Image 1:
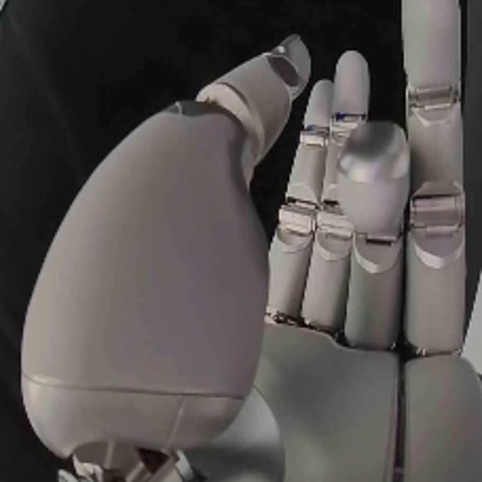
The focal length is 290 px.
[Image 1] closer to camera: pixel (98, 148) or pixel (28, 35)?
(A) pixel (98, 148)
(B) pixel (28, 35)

A

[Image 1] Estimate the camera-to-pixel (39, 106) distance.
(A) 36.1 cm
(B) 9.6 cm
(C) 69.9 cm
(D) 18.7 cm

C

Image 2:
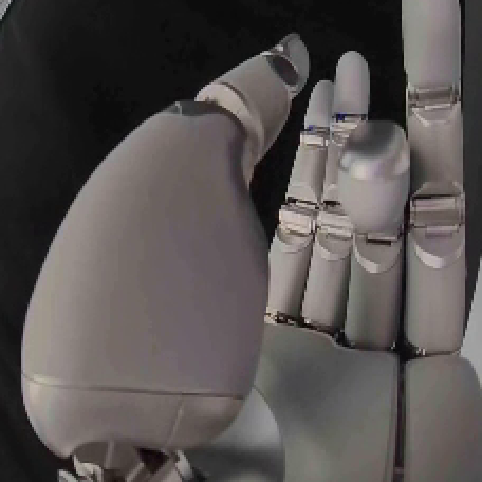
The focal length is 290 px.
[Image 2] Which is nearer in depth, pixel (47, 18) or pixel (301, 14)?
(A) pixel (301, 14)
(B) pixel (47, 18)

A

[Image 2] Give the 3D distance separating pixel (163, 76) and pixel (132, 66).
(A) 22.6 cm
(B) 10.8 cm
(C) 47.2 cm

B

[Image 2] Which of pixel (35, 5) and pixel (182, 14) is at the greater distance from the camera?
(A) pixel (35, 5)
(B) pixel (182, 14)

A

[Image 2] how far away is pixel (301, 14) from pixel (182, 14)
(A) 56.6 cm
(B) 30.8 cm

B

